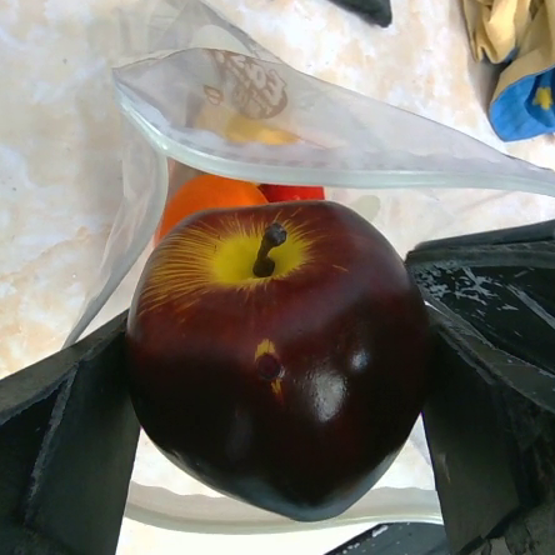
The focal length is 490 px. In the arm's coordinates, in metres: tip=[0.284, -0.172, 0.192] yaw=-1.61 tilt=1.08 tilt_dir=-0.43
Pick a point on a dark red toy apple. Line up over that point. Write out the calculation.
Dark red toy apple: pixel (279, 335)
Spot straight below the gripper: (284, 318)
Gap right in the picture ≈ -0.031 m
Gap up in the picture ≈ -0.001 m
Picture right, in the arm's axes = (cos(yaw), sin(yaw)) = (cos(-1.61), sin(-1.61)) = (-0.039, -0.999)
Picture up, in the arm's axes = (-sin(yaw), cos(yaw)) = (0.999, -0.039)
Move = gap right * picture right + gap up * picture up = -0.031 * (-0.039, -0.999) + (-0.001) * (0.999, -0.039) = (0.000, 0.031) m
New position = tip + move = (0.284, -0.172) + (0.000, 0.031) = (0.284, -0.141) m
Length of the move = sqrt(0.000^2 + 0.031^2) = 0.031 m
Lined up to begin with (within 0.02 m)? 0.031 >= 0.02, so no
